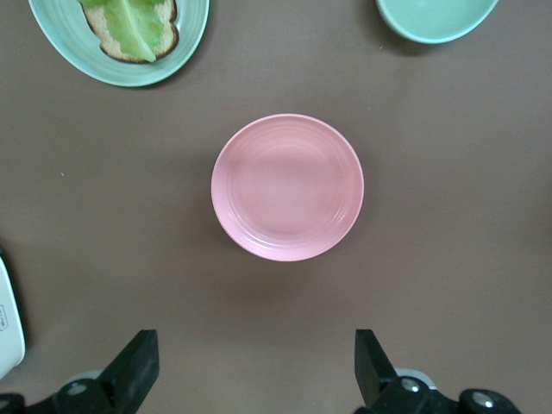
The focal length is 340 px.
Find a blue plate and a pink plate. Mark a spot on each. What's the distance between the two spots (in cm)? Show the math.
Blue plate: at (60, 17), depth ≈ 38.2 cm
Pink plate: at (288, 183), depth ≈ 45.3 cm
Difference across the image ≈ 32.2 cm
Depth difference = 45.3 - 38.2 = 7.1 cm
Total distance = √(difference across the image² + depth difference²) = √(32.2² + 7.1²) = 33.0 cm
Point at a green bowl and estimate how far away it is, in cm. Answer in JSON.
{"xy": [420, 21], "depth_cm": 38.4}
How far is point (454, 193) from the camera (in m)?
0.459
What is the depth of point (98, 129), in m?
0.433
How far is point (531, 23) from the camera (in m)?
0.394
